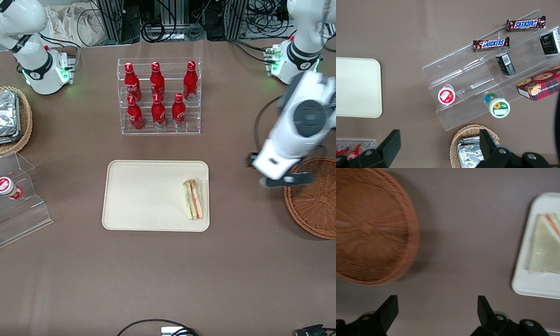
### Tell me the distance from the viewpoint to the point at 502,326.
93 mm

### For the log: distance between the wedge @ 546,250 and the point at 524,256?
53 mm

### What's the range from the camera to the point at 524,256?
356 mm

